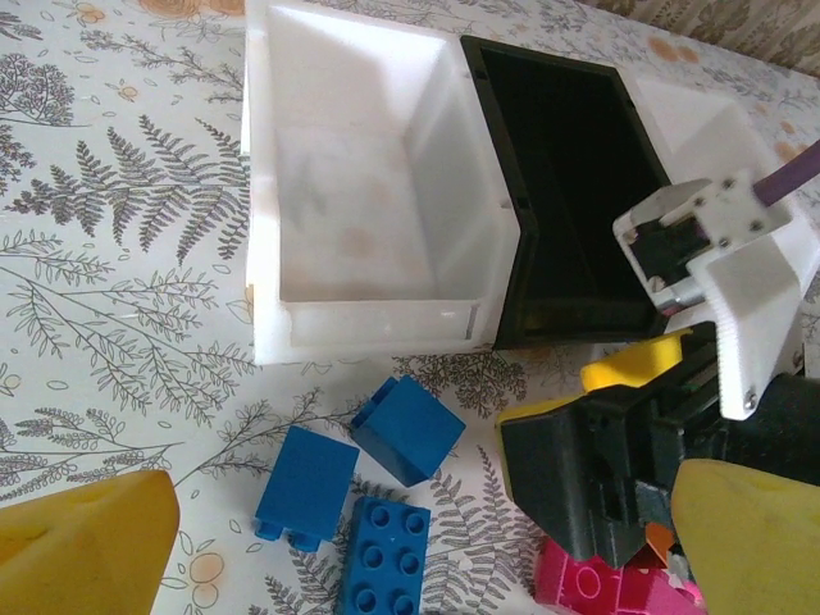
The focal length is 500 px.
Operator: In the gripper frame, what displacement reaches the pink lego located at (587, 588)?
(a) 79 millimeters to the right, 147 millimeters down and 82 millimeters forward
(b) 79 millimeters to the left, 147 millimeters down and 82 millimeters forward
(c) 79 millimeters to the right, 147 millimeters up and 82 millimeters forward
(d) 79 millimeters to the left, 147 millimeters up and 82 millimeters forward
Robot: a
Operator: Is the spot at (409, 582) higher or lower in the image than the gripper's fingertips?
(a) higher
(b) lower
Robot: b
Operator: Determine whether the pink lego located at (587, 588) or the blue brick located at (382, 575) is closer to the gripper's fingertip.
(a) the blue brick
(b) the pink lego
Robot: a
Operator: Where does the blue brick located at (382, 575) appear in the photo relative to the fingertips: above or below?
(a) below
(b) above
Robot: a
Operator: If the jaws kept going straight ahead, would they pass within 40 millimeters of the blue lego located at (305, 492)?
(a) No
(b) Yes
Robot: a
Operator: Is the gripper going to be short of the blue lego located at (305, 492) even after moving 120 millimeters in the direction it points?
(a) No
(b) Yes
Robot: a
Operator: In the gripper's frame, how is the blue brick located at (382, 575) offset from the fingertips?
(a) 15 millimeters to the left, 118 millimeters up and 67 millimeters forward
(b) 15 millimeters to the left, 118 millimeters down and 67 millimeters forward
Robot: b
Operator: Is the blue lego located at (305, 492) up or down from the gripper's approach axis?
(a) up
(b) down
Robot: b
